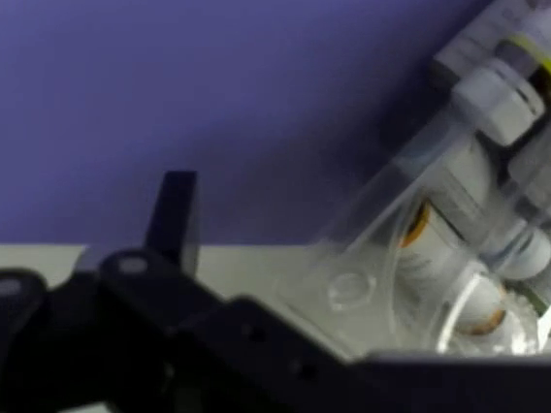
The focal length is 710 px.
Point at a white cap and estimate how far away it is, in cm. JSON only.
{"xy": [495, 98], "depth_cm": 18.6}
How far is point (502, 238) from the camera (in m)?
0.23
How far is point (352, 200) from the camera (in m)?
0.24
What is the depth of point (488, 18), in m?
0.22
